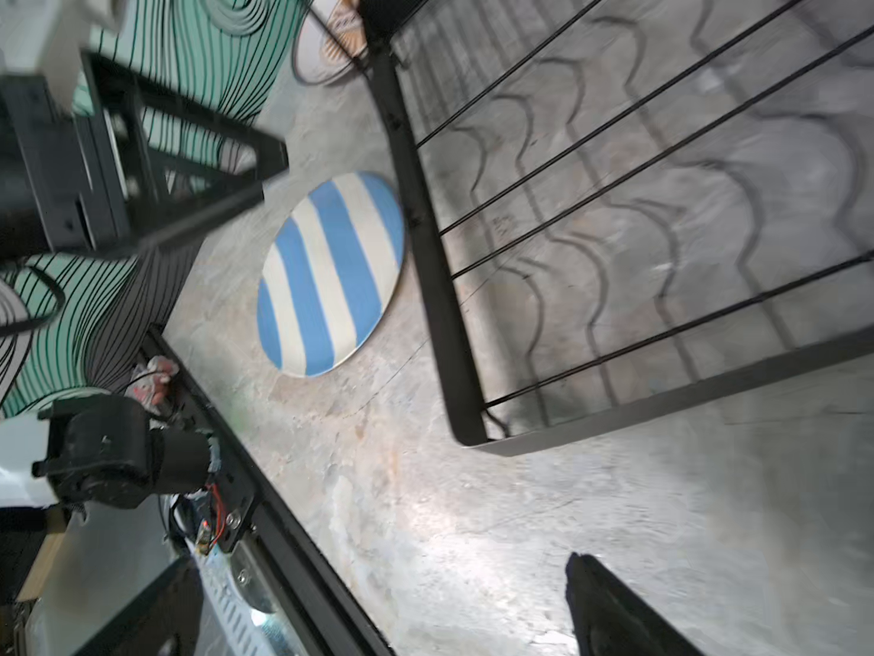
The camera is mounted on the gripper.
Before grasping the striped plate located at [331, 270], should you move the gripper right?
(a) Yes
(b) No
(b)
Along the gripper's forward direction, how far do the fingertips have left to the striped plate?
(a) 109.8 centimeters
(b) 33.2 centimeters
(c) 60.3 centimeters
(b)
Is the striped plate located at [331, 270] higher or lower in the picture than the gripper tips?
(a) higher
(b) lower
(a)
